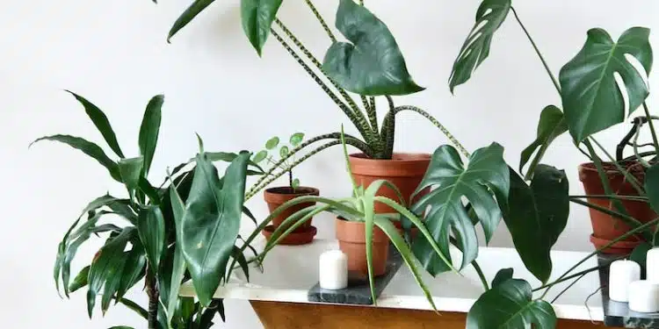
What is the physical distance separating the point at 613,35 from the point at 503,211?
652 mm

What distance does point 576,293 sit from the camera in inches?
55.2

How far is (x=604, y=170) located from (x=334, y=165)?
23.7 inches

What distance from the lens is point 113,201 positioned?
1.38 m

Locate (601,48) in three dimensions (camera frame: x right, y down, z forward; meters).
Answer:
(0.37, -0.16, 1.10)

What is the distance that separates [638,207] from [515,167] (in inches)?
12.6

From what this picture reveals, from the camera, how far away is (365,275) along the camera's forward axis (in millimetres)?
1338

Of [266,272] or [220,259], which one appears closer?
[220,259]

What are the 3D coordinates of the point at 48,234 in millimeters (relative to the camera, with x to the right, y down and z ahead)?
(-680, 170, 1956)

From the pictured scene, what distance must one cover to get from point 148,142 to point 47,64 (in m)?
0.64

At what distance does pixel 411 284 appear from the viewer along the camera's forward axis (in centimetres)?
140

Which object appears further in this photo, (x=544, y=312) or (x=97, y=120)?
(x=97, y=120)

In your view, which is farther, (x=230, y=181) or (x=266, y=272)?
(x=266, y=272)

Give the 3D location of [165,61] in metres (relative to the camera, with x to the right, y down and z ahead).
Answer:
(-0.38, -0.24, 1.86)

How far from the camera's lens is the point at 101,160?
139 centimetres

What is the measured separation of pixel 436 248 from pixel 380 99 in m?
0.69

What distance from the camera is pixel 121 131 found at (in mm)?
1896

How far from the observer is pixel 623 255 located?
1.46 meters

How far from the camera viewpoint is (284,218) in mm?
1619

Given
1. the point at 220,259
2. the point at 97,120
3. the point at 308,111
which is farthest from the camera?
the point at 308,111

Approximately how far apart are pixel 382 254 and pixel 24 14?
1.10 metres

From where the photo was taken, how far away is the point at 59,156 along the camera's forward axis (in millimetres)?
1929

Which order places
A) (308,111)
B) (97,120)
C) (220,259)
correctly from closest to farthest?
(220,259), (97,120), (308,111)
